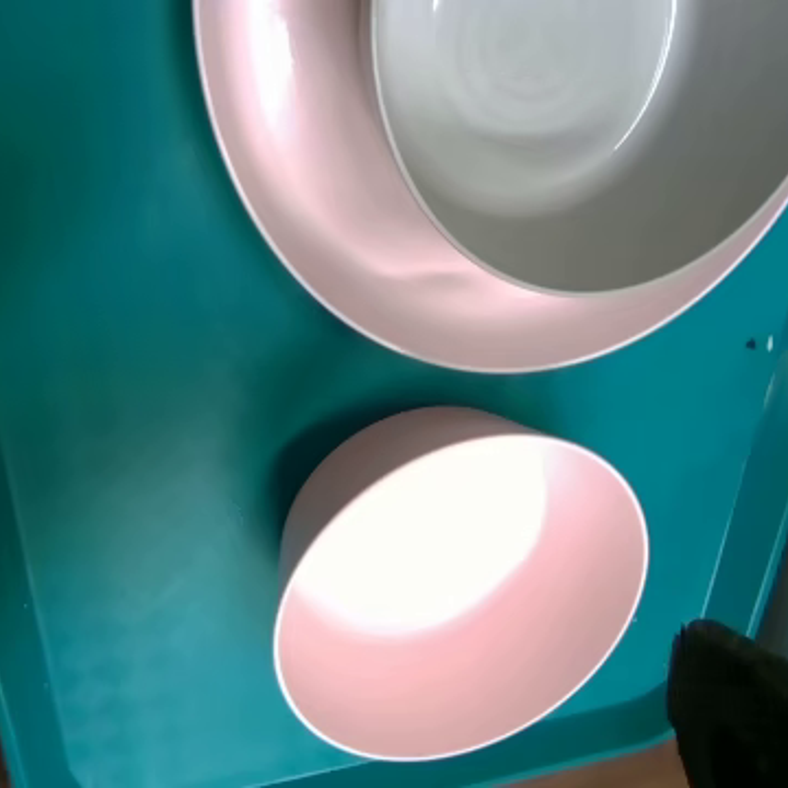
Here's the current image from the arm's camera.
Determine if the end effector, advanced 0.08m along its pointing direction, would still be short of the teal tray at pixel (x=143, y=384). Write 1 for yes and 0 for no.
1
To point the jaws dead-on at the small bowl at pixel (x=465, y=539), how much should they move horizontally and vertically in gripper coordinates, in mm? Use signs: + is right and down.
49, 88
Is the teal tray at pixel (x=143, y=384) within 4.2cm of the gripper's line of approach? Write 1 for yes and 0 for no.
0
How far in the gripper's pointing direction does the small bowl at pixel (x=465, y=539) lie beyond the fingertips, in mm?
138
